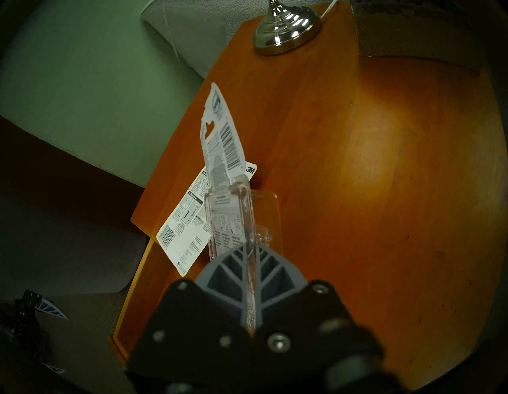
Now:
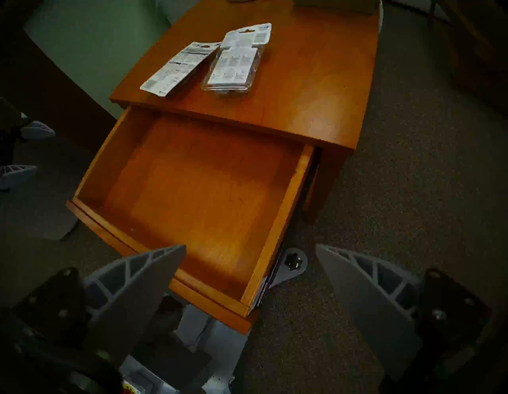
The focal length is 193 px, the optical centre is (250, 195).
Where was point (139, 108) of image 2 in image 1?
hidden
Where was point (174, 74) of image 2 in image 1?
[195, 226]
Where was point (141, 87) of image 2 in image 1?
[158, 238]
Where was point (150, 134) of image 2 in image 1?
hidden
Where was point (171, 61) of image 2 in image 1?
[191, 192]
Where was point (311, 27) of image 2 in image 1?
[405, 112]
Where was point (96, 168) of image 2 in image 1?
[130, 308]
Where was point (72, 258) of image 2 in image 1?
hidden
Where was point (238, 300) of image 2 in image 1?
out of view
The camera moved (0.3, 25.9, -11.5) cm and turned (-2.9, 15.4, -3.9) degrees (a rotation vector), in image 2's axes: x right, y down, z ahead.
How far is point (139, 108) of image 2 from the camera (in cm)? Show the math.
Match in image 1: hidden, so can't triangulate
Depth by eye ≈ 44.7 cm
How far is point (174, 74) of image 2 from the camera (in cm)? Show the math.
Match in image 1: (195, 226)
Lens distortion: too large to triangulate
Depth by eye ≈ 34.7 cm
